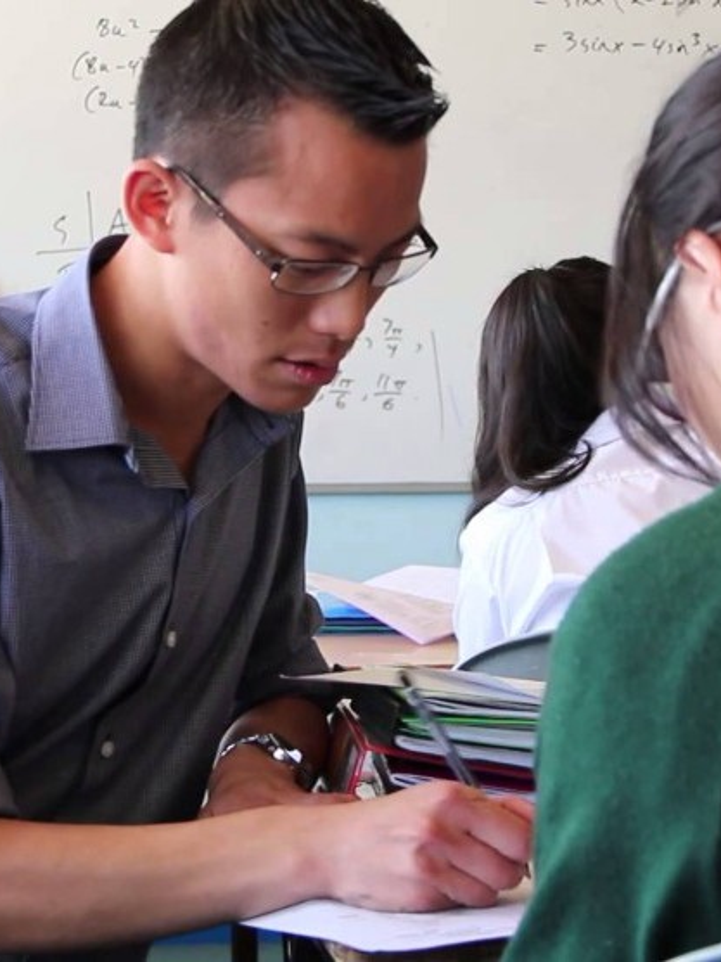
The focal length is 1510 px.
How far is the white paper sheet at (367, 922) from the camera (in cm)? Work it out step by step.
Edge pixels: (243, 922), (530, 893)
Actual size ~ 19.2 cm
Size in pixels = sqrt((530 - 243)**2 + (922 - 893)**2) = 288 px
Distance = focal length * actual size / size in pixels = 1510 * 19.2 / 288 = 100.7 cm
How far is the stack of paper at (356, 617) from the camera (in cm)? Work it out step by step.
Edge pixels: (317, 628), (392, 629)
Actual size ~ 12.1 cm
Size in pixels = sqrt((392 - 317)**2 + (629 - 628)**2) = 75 px
Distance = focal length * actual size / size in pixels = 1510 * 12.1 / 75 = 243.6 cm
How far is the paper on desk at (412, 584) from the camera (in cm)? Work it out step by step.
Edge pixels: (366, 580), (454, 601)
Actual size ~ 16.4 cm
Size in pixels = sqrt((454 - 366)**2 + (601 - 580)**2) = 90 px
Distance = focal length * actual size / size in pixels = 1510 * 16.4 / 90 = 275.2 cm
